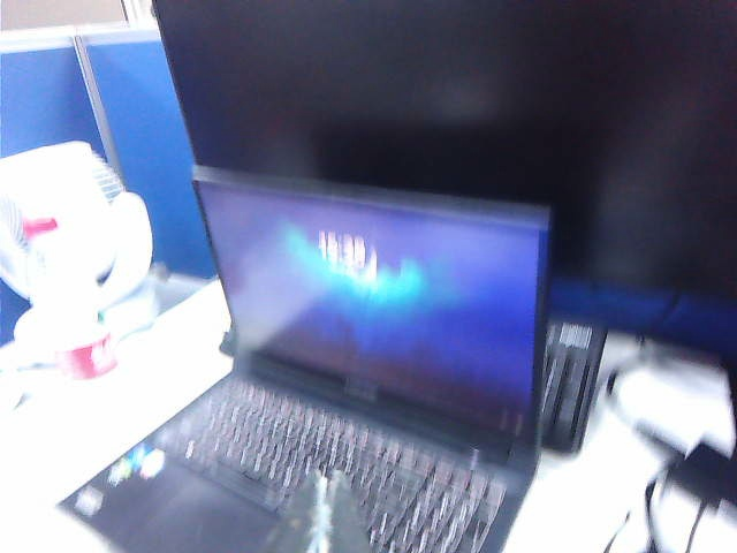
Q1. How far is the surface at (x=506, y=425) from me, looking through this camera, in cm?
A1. 45.5

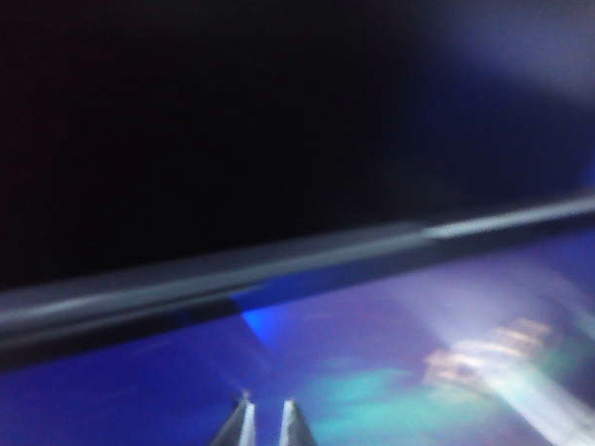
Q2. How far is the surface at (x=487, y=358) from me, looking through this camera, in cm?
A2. 37.5

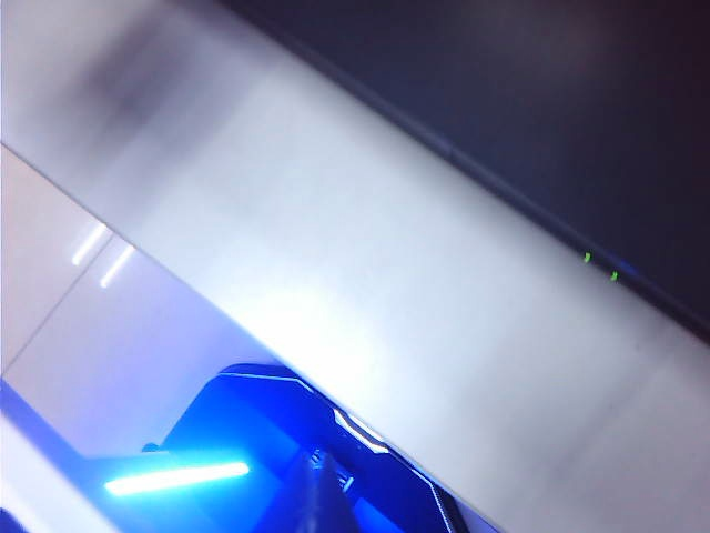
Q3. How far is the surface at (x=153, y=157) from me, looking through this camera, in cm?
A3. 24.1

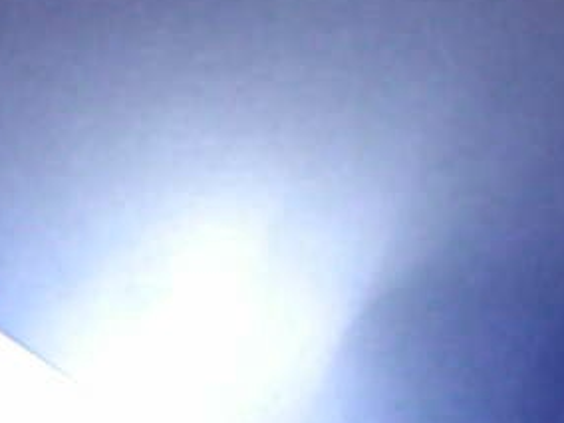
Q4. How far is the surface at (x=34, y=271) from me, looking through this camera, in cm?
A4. 9.9

